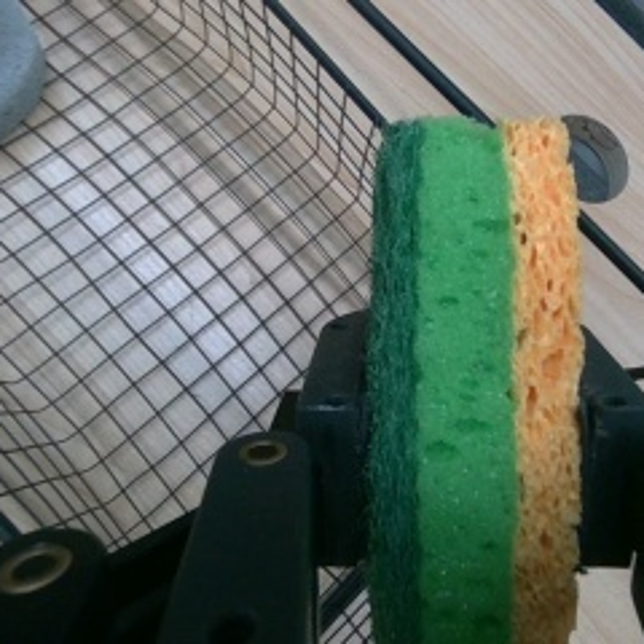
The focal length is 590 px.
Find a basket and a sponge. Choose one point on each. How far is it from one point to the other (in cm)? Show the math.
Basket: at (95, 280), depth ≈ 21.9 cm
Sponge: at (476, 342), depth ≈ 7.1 cm
Offset in the image plane ≈ 12.6 cm
Depth offset = 21.9 - 7.1 = 14.8 cm
Distance = sqrt(offset in the image plane^2 + depth offset^2) = sqrt(12.6^2 + 14.8^2) = 19.4 cm
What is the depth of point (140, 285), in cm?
22.2
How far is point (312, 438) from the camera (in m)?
0.077
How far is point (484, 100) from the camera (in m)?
0.291
